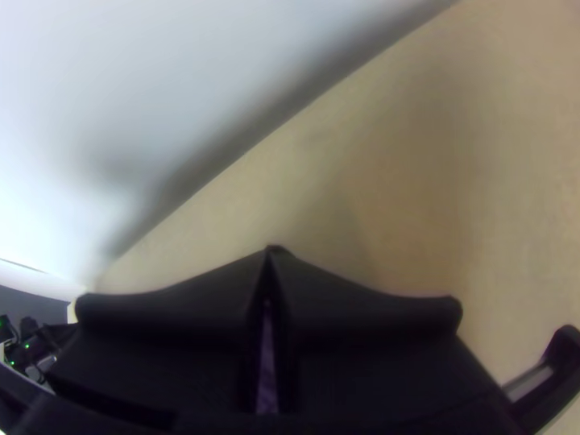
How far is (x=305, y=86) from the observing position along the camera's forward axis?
17.83 inches

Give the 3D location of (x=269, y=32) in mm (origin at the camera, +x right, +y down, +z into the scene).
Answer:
(-26, -268, 338)

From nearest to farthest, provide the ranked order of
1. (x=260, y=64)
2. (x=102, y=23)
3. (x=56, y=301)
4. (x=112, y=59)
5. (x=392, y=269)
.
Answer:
(x=392, y=269), (x=102, y=23), (x=112, y=59), (x=260, y=64), (x=56, y=301)

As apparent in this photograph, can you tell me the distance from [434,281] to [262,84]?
0.400m

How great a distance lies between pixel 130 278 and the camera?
1.241 feet

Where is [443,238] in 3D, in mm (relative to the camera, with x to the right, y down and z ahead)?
(99, 16, 159)

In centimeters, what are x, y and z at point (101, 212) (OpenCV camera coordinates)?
(-49.2, 0.0, 60.4)

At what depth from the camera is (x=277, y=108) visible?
0.483 m

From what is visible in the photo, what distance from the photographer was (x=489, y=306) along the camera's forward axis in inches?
5.16

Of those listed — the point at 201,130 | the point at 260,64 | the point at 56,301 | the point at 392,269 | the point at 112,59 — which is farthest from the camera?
the point at 56,301

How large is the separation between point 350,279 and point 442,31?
9.02 inches

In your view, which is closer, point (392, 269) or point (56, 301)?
point (392, 269)

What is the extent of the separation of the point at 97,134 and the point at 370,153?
1.525 ft

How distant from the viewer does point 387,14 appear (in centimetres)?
34.3

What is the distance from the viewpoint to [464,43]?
166 mm

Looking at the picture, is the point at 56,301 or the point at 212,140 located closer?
the point at 212,140

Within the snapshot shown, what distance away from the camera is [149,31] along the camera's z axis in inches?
10.82

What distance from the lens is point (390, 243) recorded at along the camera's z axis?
0.591ft

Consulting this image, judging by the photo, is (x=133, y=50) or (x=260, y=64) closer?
(x=133, y=50)

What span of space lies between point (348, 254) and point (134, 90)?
0.395 metres

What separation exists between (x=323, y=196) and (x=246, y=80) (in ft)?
0.969

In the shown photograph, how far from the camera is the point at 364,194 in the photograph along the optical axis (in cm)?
20.0

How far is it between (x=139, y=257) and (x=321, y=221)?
0.986ft
